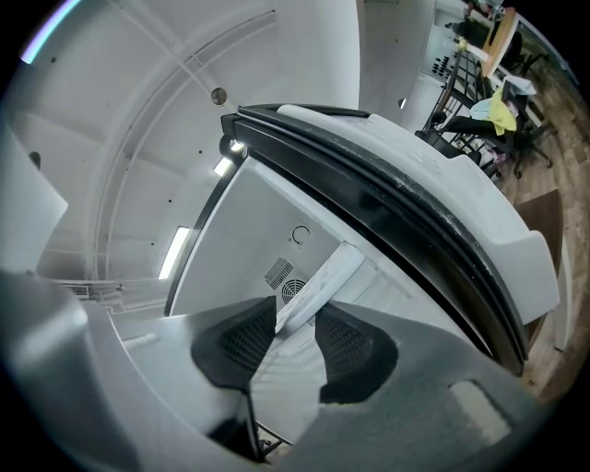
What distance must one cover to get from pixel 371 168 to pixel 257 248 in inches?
10.52

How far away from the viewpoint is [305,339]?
30.6 centimetres

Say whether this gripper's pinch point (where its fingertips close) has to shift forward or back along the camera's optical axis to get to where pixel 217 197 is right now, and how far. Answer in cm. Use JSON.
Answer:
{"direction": "forward", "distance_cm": 6.0}

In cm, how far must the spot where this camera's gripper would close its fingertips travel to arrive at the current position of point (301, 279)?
22.3

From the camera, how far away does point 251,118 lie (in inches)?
4.02

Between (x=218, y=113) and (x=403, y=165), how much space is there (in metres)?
2.746

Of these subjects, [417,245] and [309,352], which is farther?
[309,352]

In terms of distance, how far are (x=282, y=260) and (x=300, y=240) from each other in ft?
0.229

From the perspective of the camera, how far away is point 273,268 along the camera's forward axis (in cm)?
35.4

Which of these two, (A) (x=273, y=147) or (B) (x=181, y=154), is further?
(B) (x=181, y=154)

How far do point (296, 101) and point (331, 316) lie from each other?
3.220m

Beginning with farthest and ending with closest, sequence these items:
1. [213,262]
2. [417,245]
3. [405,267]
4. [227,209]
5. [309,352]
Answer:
[309,352] → [213,262] → [227,209] → [405,267] → [417,245]

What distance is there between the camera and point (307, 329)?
308 millimetres

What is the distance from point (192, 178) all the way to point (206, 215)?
9.054 ft

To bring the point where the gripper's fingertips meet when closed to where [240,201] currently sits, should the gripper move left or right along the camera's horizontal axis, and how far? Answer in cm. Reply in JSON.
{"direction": "left", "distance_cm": 6.9}

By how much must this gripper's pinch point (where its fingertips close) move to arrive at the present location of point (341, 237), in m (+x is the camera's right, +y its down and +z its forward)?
(0.047, -0.047, 0.009)

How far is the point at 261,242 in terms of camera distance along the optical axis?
289mm

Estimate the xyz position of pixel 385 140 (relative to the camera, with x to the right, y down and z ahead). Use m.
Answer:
(0.145, -0.144, 0.176)

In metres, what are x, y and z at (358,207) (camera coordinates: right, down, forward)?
(0.039, -0.014, 0.081)

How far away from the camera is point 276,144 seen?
9.6 cm

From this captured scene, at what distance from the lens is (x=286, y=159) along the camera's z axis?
99 millimetres

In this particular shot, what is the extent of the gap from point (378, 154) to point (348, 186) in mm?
32

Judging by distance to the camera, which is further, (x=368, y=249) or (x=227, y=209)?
(x=227, y=209)

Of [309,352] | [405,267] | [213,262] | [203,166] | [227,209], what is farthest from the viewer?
[203,166]

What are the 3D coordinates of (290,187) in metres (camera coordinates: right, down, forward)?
(-0.004, -0.042, 0.130)

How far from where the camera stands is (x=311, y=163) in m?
0.087

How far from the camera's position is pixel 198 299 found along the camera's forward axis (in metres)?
0.241
